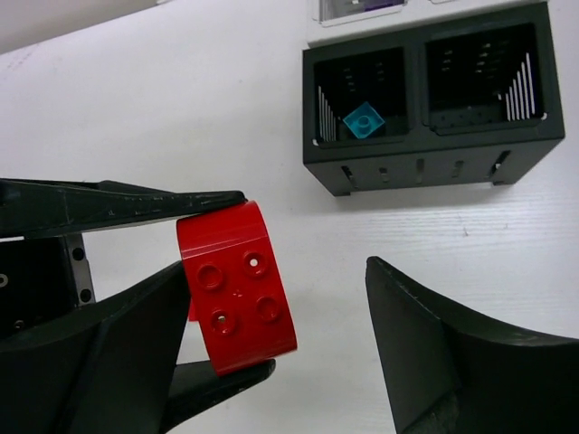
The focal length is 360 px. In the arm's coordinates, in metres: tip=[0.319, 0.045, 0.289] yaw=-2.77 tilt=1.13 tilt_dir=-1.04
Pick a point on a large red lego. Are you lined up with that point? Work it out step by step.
Large red lego: at (237, 287)
Going straight down, the gripper lands at: (278, 265)
Offset right in the image ≈ -0.006 m
Offset up in the image ≈ -0.010 m
Image right, in the arm's axes = (cos(yaw), sin(yaw)) = (cos(-2.77), sin(-2.77)) = (-0.932, -0.363)
Image up, in the arm's axes = (-sin(yaw), cos(yaw)) = (0.363, -0.932)
Move = offset right × image right + offset up × image up = -0.006 × (-0.932, -0.363) + (-0.010) × (0.363, -0.932) = (0.002, 0.011) m
Target = tip + move = (0.319, 0.045) + (0.002, 0.011) = (0.321, 0.056) m
Length of the move = √(0.002² + 0.011²) = 0.011 m
Lined up (within 0.02 m)? 0.011 < 0.02, so yes
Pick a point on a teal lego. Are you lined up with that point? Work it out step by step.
Teal lego: at (364, 120)
Going straight down, the gripper lands at: (278, 265)
Offset right in the image ≈ 0.015 m
Offset up in the image ≈ 0.171 m
Image right, in the arm's axes = (cos(yaw), sin(yaw)) = (cos(-2.77), sin(-2.77)) = (-0.932, -0.363)
Image up, in the arm's axes = (-sin(yaw), cos(yaw)) = (0.363, -0.932)
Move = offset right × image right + offset up × image up = 0.015 × (-0.932, -0.363) + 0.171 × (0.363, -0.932) = (0.048, -0.165) m
Target = tip + move = (0.319, 0.045) + (0.048, -0.165) = (0.367, -0.120) m
Length of the move = √(0.048² + (-0.165)²) = 0.172 m
Lined up (within 0.02 m)? 0.172 ≥ 0.02, so no
